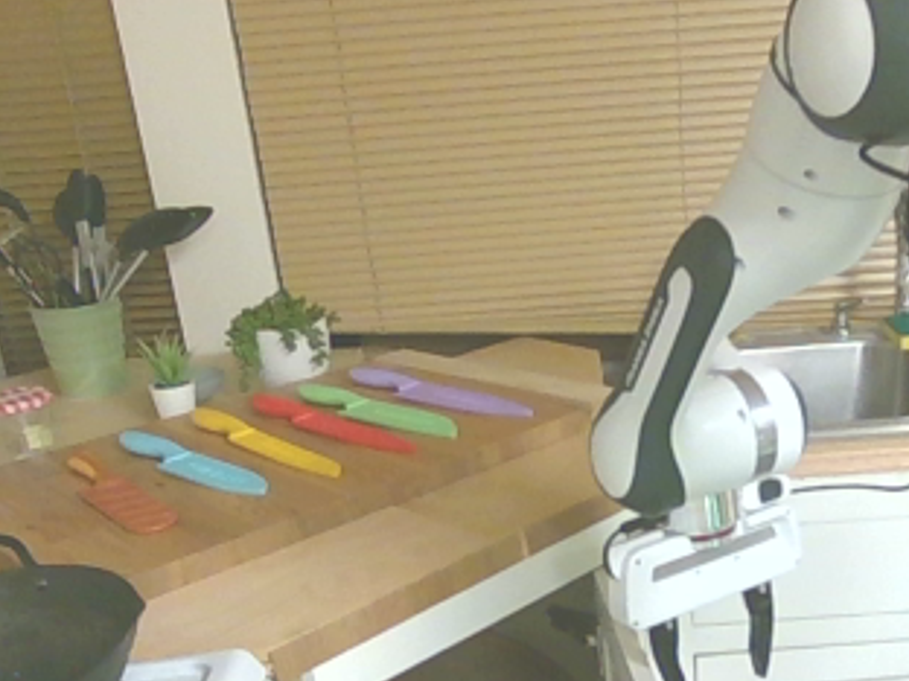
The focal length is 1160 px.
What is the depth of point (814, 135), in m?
0.696
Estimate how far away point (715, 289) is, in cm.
76.6
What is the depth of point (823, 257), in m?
0.754
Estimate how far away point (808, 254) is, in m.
0.750
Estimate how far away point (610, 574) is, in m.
1.016
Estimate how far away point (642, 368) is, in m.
0.839
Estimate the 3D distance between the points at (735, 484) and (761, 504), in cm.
13.4
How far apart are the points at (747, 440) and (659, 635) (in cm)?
23.6
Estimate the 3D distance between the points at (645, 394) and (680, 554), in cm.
23.1
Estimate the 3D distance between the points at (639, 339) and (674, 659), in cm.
34.4
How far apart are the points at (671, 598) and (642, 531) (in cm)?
6.6
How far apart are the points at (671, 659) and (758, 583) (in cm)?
11.3
